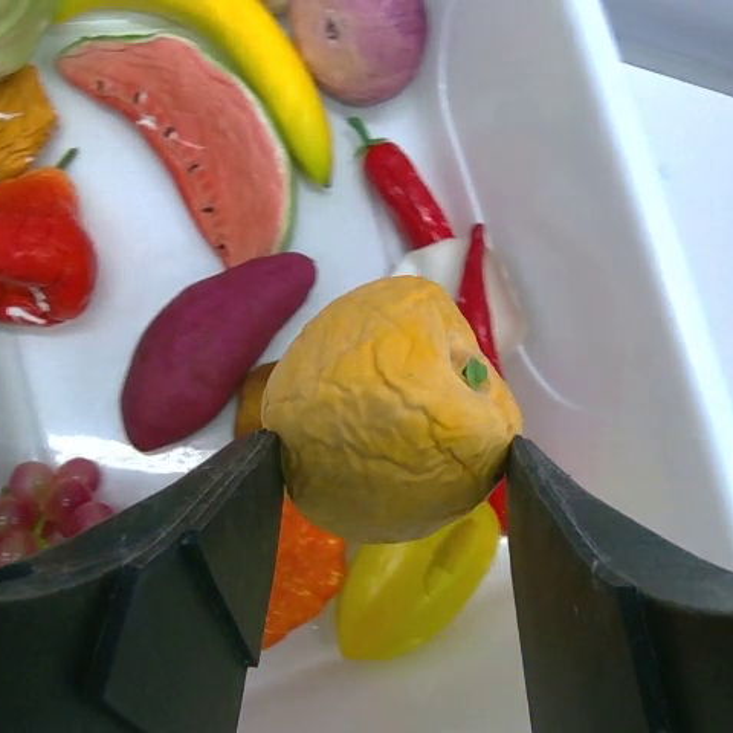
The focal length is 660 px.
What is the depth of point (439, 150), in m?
0.365
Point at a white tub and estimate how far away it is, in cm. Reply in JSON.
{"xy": [515, 121], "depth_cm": 30.5}
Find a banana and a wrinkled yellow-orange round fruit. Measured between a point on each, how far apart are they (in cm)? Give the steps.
Banana: at (249, 29), depth ~ 33.2 cm
Wrinkled yellow-orange round fruit: at (388, 408), depth ~ 12.8 cm
Gap across the image ~ 19.7 cm
Depth gap = 33.2 - 12.8 = 20.4 cm
Total distance = sqrt(gap across the image**2 + depth gap**2) = sqrt(19.7**2 + 20.4**2) = 28.4 cm
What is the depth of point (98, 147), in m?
0.330
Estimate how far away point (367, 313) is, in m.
0.138
